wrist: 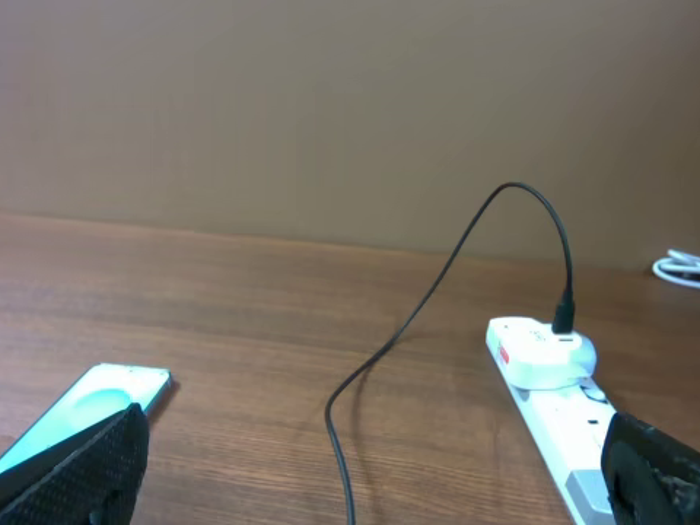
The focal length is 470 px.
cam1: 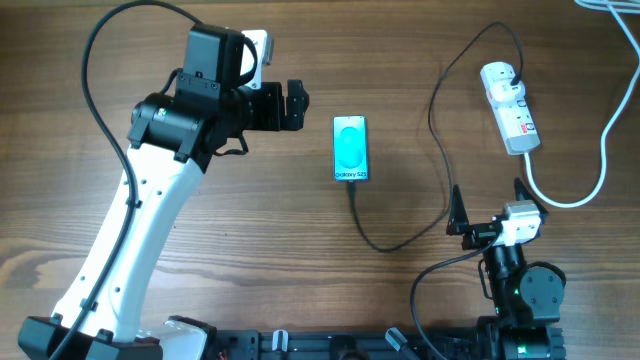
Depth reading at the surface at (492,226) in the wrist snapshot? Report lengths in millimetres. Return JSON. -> {"estimate_mm": 621}
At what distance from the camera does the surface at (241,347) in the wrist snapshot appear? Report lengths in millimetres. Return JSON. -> {"estimate_mm": 432}
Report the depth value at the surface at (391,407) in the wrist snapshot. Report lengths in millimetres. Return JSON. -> {"estimate_mm": 367}
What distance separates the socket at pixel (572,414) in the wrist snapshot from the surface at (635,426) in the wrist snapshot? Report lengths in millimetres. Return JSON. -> {"estimate_mm": 278}
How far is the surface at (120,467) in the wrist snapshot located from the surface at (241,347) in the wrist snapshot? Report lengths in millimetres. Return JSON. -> {"estimate_mm": 351}
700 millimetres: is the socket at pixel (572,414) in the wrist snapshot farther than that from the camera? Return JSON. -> {"estimate": false}
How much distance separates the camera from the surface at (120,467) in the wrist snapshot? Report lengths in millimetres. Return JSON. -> {"estimate_mm": 87}
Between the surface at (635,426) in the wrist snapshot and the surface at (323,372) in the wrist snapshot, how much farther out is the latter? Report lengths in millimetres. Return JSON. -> {"estimate_mm": 322}
